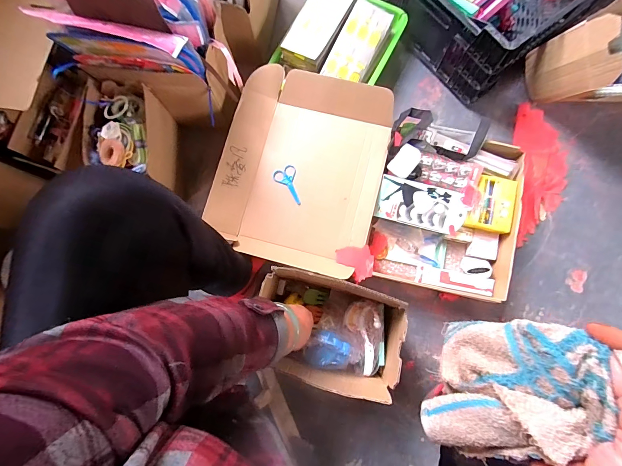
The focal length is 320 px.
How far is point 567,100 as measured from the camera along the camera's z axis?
699mm

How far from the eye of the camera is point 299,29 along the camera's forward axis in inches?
28.39

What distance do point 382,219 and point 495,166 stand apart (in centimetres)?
25.9

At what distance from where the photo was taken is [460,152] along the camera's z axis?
0.68m

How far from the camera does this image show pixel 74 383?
0.566 feet

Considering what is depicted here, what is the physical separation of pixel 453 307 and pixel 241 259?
472 mm

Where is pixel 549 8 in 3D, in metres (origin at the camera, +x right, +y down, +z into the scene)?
(0.610, -0.573, 0.830)

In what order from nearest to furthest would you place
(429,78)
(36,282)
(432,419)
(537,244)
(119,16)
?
(432,419) → (36,282) → (119,16) → (537,244) → (429,78)

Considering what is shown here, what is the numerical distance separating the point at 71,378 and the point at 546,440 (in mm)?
269

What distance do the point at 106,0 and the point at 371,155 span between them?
507 mm

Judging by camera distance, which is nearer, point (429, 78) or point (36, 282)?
point (36, 282)

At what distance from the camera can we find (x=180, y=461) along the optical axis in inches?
7.66

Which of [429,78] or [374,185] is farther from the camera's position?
[429,78]

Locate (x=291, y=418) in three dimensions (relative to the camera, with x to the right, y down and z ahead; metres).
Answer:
(-0.039, 0.376, 0.657)

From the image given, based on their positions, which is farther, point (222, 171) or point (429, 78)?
point (429, 78)

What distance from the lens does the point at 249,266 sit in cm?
63.5

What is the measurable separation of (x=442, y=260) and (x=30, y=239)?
2.268 feet

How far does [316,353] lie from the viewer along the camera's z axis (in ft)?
1.81

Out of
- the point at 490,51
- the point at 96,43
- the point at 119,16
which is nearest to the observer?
the point at 119,16

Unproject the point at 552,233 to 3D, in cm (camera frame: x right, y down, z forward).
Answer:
(54.7, 0.1, 73.5)

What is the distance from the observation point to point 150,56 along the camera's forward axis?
541mm

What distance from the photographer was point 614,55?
58.5 cm

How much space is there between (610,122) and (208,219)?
94.1 cm
